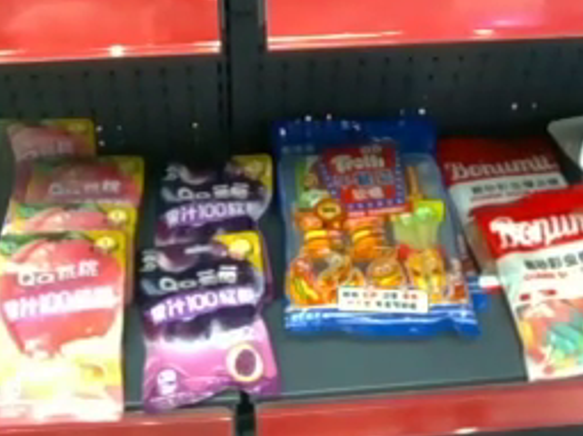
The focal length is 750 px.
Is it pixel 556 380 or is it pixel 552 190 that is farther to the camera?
pixel 552 190

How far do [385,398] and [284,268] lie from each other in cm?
14.1

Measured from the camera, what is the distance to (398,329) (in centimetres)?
65.3

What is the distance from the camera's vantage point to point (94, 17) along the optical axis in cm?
32.5

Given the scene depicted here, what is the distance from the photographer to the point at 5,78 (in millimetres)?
741

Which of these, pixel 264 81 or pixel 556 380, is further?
pixel 264 81

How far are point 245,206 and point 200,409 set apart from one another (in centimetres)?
20.3

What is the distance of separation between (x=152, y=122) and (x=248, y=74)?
0.120 m

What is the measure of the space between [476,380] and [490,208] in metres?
0.164

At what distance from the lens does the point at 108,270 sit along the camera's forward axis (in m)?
0.660

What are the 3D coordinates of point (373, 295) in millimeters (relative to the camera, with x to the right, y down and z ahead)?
(70, 66, 655)

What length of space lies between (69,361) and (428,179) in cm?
37.4

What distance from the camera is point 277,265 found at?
2.276 feet

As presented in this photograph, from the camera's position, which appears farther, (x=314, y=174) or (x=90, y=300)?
(x=314, y=174)

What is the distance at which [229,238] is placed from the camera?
0.706m

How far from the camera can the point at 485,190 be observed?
74.2cm

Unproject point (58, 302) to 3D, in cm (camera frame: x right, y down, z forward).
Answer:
(-20.1, 7.3, 64.3)

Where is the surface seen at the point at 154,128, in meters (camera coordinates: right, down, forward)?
(-0.147, -0.096, 0.796)

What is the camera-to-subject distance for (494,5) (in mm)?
337

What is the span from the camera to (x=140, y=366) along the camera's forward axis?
0.630m

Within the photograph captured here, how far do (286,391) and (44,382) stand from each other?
0.199 meters
